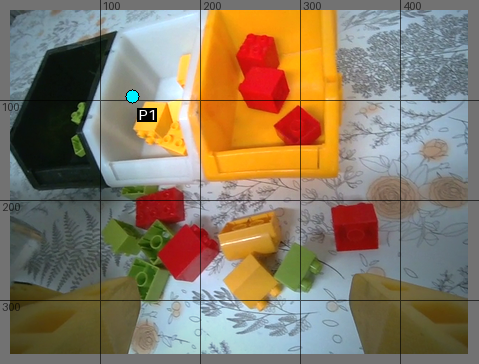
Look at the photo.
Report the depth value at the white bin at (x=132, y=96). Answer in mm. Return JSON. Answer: {"result_mm": 335}
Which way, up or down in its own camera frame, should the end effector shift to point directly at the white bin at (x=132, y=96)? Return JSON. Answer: {"result": "up"}
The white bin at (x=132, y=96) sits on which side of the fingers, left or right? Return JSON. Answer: {"result": "left"}
